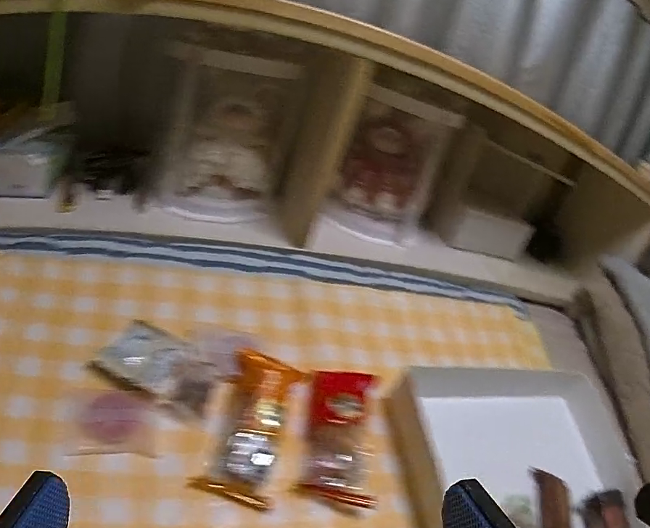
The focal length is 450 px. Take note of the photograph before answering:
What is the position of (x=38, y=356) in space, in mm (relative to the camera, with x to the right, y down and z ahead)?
(-231, 68, 322)

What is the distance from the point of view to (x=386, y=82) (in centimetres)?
56.0

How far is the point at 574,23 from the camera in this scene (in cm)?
75.3

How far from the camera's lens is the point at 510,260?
0.80 m

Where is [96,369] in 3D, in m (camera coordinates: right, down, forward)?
(-0.185, 0.082, 0.339)

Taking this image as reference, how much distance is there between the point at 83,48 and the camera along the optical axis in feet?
1.80

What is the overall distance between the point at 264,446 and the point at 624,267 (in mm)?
733

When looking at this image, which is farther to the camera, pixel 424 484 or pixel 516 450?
pixel 516 450

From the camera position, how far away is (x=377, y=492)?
36.3 cm

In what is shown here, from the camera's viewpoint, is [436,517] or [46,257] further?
[46,257]

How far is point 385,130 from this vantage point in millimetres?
635

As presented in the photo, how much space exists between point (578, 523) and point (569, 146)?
47.3 centimetres

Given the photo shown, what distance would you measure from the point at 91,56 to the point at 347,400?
56.9cm

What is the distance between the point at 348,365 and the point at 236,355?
120mm

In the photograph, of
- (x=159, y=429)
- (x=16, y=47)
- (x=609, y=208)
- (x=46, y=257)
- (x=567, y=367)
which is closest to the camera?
(x=159, y=429)

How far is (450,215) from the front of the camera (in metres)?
0.72

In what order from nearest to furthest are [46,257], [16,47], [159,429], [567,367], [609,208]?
1. [159,429]
2. [46,257]
3. [16,47]
4. [567,367]
5. [609,208]

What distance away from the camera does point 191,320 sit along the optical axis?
1.382 feet

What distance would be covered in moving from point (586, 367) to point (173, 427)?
674 millimetres

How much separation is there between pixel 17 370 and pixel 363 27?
0.45 metres

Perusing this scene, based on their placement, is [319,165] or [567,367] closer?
[319,165]

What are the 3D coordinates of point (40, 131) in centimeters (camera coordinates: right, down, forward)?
(-33.5, -17.9, 48.0)

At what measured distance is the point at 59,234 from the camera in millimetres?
443
